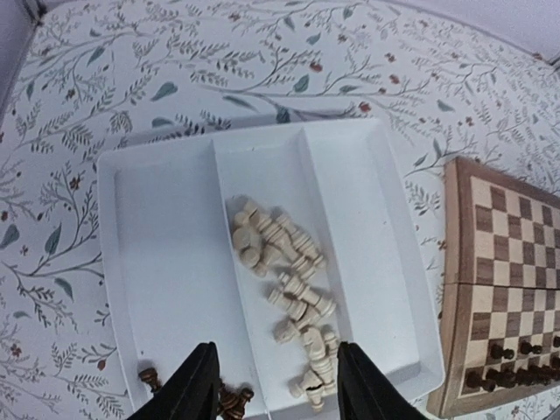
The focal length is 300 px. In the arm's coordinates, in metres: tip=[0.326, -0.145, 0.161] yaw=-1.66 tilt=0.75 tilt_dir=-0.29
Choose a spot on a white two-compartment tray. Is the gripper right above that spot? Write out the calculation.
White two-compartment tray: at (181, 292)
Where the gripper would land: (247, 318)
Error right in the image ≈ -0.056 m
Error up in the image ≈ 0.020 m
Image right, in the arm's axes = (cos(yaw), sin(yaw)) = (cos(-1.66), sin(-1.66)) = (-0.089, -0.996)
Image up, in the arm's axes = (-sin(yaw), cos(yaw)) = (0.996, -0.089)
Move = error right · image right + error up · image up = -0.056 · (-0.089, -0.996) + 0.020 · (0.996, -0.089) = (0.025, 0.054) m
Goal = tip + move = (0.326, -0.145) + (0.025, 0.054) = (0.351, -0.091) m
Length of the move = √(0.025² + 0.054²) = 0.060 m
Lined up (within 0.02 m)? 0.060 ≥ 0.02, so no
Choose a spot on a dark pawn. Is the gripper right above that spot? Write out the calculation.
Dark pawn: at (499, 352)
Where the gripper would land: (247, 318)
Error right in the image ≈ 0.259 m
Error up in the image ≈ -0.062 m
Image right, in the arm's axes = (cos(yaw), sin(yaw)) = (cos(-1.66), sin(-1.66)) = (-0.089, -0.996)
Image up, in the arm's axes = (-sin(yaw), cos(yaw)) = (0.996, -0.089)
Move = error right · image right + error up · image up = 0.259 · (-0.089, -0.996) + (-0.062) · (0.996, -0.089) = (-0.085, -0.252) m
Goal = tip + move = (0.326, -0.145) + (-0.085, -0.252) = (0.241, -0.397) m
Length of the move = √((-0.085)² + (-0.252)²) = 0.266 m
Lined up (within 0.02 m)? 0.266 ≥ 0.02, so no
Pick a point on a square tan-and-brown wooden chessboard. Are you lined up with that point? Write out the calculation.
Square tan-and-brown wooden chessboard: at (502, 235)
Where the gripper would land: (247, 318)
Error right in the image ≈ 0.286 m
Error up in the image ≈ 0.067 m
Image right, in the arm's axes = (cos(yaw), sin(yaw)) = (cos(-1.66), sin(-1.66)) = (-0.089, -0.996)
Image up, in the arm's axes = (-sin(yaw), cos(yaw)) = (0.996, -0.089)
Move = error right · image right + error up · image up = 0.286 · (-0.089, -0.996) + 0.067 · (0.996, -0.089) = (0.041, -0.291) m
Goal = tip + move = (0.326, -0.145) + (0.041, -0.291) = (0.367, -0.436) m
Length of the move = √(0.041² + (-0.291)²) = 0.294 m
Lined up (within 0.02 m)? 0.294 ≥ 0.02, so no
